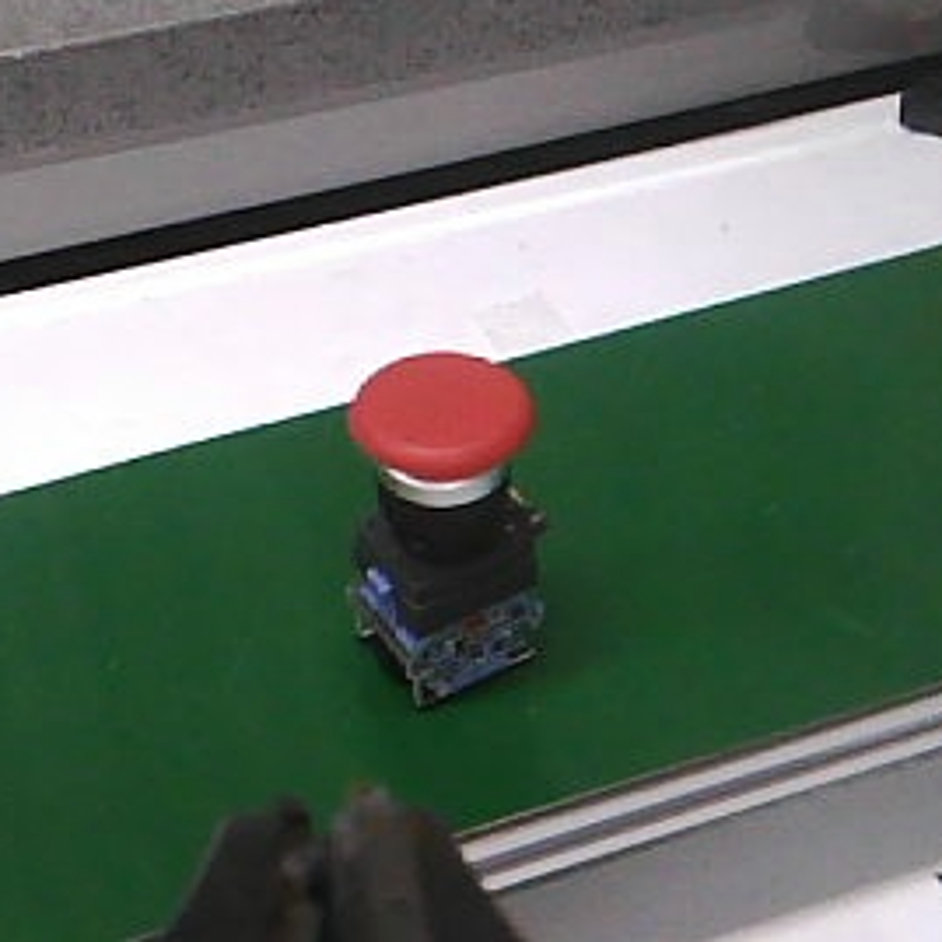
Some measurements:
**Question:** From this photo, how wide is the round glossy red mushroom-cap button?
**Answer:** around 0.04 meters

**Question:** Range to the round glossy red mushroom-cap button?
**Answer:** around 0.35 meters

